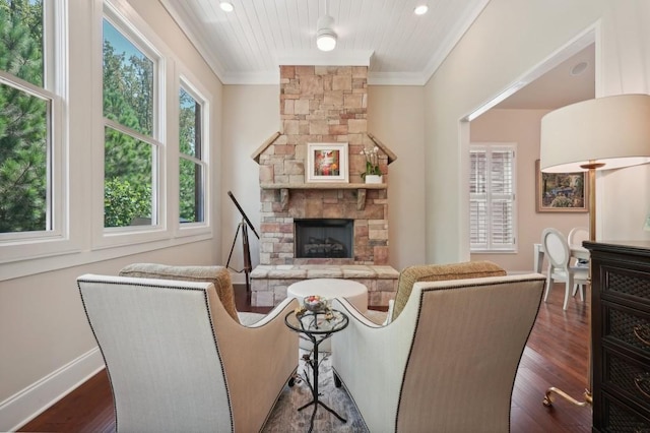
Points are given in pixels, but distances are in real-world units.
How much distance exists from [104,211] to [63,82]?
0.86 meters

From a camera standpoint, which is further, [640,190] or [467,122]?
[467,122]

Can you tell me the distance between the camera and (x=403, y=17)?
3.35m

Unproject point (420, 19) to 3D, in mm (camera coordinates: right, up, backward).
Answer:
(1080, 2212, -3379)

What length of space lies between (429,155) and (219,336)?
13.9ft

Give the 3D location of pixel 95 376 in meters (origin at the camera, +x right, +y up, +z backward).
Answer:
(-1.57, -1.10, -2.06)

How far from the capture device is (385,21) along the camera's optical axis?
3.42 metres

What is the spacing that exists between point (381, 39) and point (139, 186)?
3.26 meters

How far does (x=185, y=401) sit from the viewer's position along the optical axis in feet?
4.07

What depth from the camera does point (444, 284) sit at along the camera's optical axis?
3.46 ft

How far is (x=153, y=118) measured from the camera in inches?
117

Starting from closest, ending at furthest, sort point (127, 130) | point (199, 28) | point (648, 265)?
point (648, 265) < point (127, 130) < point (199, 28)

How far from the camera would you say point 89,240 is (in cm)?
202

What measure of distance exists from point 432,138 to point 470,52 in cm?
135

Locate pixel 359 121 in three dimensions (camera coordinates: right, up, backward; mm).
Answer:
(486, 1356, -4285)

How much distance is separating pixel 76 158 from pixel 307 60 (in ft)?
10.4

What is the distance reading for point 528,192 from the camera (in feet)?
17.0

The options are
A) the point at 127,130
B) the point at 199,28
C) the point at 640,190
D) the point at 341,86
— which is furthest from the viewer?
the point at 341,86

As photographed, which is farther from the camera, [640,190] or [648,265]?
[640,190]

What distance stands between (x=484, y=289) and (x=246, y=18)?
12.0ft

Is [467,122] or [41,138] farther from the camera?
[467,122]

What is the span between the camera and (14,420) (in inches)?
60.8

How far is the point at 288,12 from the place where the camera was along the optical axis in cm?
326
